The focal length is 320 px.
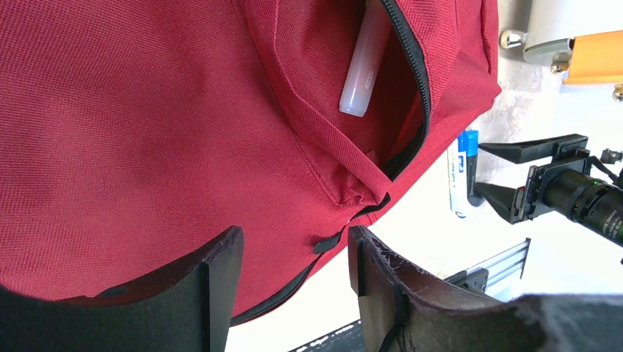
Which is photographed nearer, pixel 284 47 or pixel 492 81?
pixel 284 47

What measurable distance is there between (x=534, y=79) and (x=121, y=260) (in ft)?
2.210

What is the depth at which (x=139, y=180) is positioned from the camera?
17.5cm

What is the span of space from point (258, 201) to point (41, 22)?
144mm

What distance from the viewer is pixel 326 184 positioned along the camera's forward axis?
248mm

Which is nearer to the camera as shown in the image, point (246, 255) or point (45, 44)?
point (45, 44)

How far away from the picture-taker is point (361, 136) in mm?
247

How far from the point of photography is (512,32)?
1.471 feet

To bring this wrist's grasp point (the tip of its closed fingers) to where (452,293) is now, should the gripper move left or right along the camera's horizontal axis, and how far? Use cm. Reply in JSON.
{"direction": "right", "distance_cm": 3.9}

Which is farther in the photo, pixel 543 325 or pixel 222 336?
pixel 222 336

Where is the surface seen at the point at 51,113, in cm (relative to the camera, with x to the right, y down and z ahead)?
(-12.2, -3.0, 14.3)

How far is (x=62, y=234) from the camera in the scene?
0.500 feet

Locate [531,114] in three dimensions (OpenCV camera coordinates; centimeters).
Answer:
(40.5, -12.1, 58.7)

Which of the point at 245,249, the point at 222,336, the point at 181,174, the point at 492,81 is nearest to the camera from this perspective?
the point at 222,336

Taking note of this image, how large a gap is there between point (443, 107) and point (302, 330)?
272mm

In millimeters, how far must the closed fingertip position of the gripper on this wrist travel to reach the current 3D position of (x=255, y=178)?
84

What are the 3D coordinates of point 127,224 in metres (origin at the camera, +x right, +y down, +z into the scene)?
(-0.104, 0.025, 0.173)

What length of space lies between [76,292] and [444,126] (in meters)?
0.292

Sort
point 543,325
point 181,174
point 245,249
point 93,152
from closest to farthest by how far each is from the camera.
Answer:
point 543,325
point 93,152
point 181,174
point 245,249

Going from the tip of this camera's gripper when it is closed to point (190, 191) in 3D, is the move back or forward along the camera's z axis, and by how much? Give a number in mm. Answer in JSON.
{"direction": "forward", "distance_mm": 47}

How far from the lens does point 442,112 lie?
10.86 inches

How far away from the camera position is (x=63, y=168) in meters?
0.150

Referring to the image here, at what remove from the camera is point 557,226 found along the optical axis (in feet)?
2.213

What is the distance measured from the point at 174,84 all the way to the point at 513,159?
1.370 ft

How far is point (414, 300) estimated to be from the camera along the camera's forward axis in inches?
2.57

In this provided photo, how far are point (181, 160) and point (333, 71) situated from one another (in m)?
0.116

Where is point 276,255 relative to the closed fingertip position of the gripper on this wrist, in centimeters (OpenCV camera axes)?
(-2.2, 3.3, 9.1)
